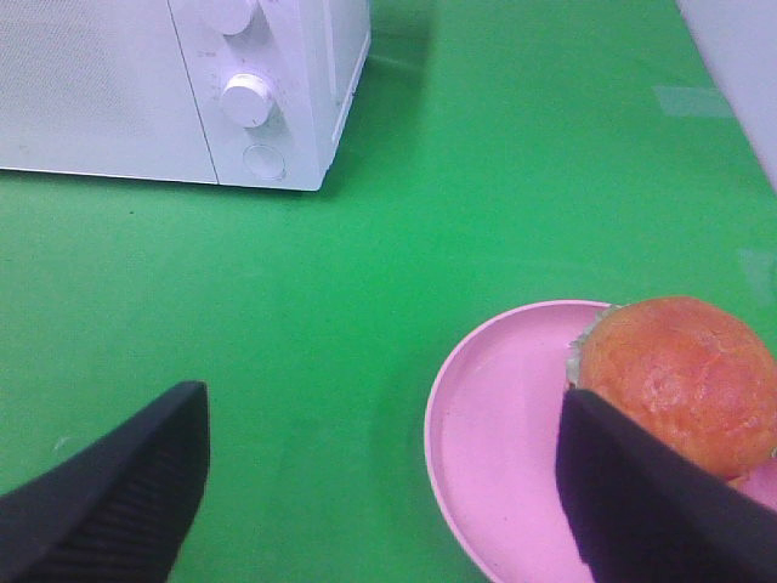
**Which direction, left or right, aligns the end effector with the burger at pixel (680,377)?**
right

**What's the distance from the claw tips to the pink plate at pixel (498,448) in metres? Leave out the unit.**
0.274

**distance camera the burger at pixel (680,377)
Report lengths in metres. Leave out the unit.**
0.279

